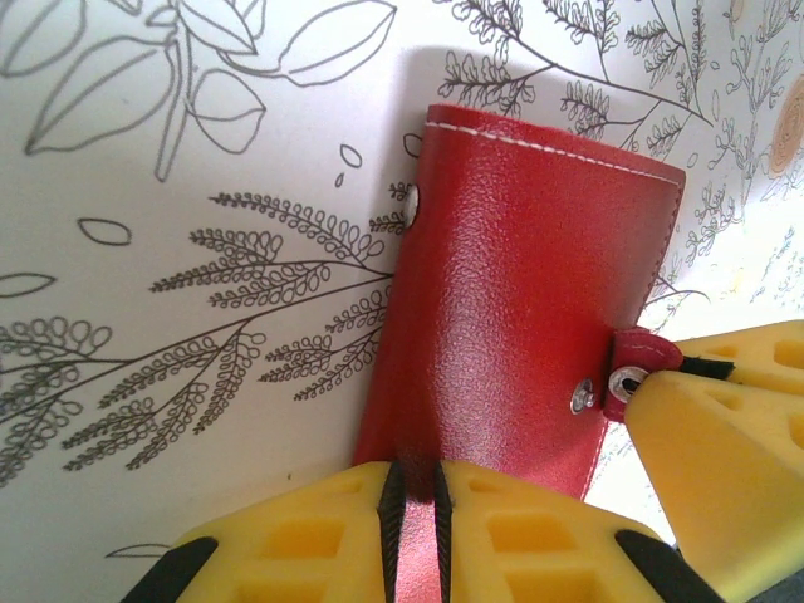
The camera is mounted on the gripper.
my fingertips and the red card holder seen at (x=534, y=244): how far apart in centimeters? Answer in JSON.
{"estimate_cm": 5.0}
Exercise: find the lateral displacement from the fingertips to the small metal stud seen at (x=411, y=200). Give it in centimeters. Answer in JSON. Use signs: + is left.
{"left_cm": 0.1}
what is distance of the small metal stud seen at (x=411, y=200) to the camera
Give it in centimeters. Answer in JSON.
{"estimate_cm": 8.1}
